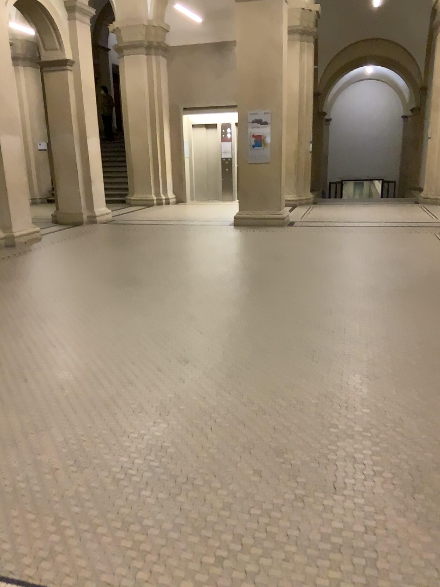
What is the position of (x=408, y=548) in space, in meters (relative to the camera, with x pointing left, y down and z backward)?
(-0.68, 0.94, -1.75)

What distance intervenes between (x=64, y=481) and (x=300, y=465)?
1058 mm

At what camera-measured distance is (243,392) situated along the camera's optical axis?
2.92 metres

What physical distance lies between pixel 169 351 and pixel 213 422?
102 centimetres

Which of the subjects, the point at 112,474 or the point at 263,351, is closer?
the point at 112,474

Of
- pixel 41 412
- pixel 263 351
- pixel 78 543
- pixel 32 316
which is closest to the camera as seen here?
pixel 78 543

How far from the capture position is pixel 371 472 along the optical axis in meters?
2.16

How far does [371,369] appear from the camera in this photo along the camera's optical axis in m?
3.17

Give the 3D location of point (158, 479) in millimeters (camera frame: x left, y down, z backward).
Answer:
(270, 850, -2160)

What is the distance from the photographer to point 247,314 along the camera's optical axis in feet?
14.0

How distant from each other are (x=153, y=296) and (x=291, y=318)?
1.46 meters

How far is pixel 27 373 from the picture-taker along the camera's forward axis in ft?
10.6

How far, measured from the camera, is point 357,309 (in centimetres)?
429

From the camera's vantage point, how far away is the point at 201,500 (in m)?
2.02

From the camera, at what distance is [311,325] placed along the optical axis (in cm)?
396

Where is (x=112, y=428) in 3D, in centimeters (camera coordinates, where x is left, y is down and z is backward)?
(56, 74, -256)

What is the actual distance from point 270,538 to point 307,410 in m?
0.97

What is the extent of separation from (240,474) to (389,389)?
3.91 ft

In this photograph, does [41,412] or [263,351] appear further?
[263,351]

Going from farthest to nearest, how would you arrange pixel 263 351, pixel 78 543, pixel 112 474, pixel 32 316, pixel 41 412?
pixel 32 316 → pixel 263 351 → pixel 41 412 → pixel 112 474 → pixel 78 543

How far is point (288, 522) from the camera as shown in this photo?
188 centimetres

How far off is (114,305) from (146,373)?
1.56m
